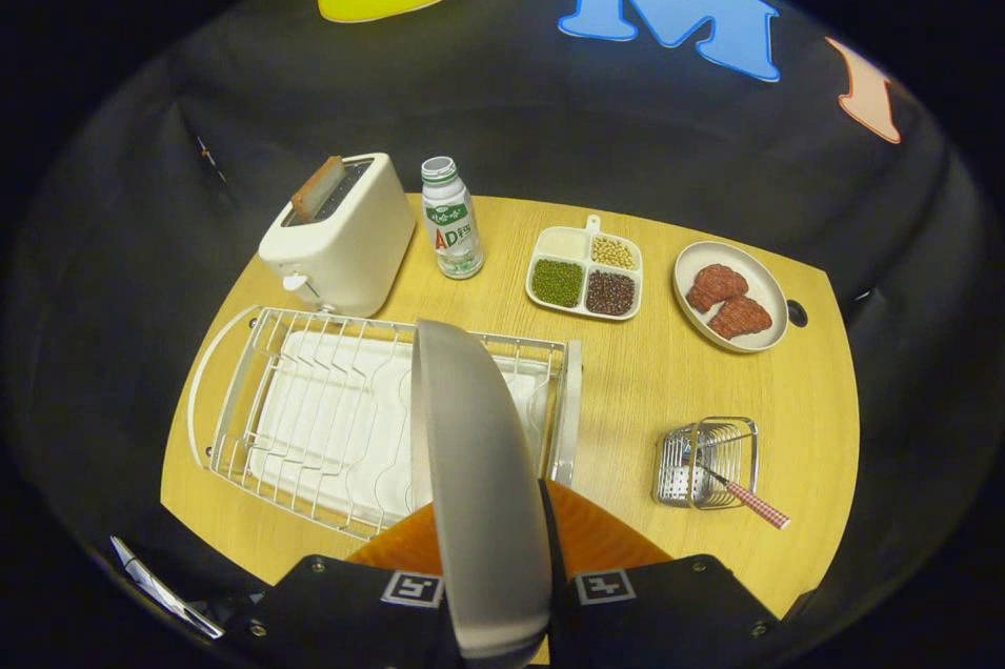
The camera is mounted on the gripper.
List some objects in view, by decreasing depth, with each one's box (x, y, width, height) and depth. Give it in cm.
- white plate: [674, 241, 114, 111], 42.4 cm
- brown meat patty: [686, 264, 62, 48], 42.2 cm
- brown meat patty: [708, 296, 64, 44], 39.4 cm
- white dish rack: [205, 308, 376, 232], 35.8 cm
- white divided tray: [244, 330, 315, 199], 35.6 cm
- white green bottle: [421, 157, 63, 122], 35.5 cm
- white toaster: [259, 153, 156, 165], 30.8 cm
- bread slice: [292, 156, 54, 66], 30.2 cm

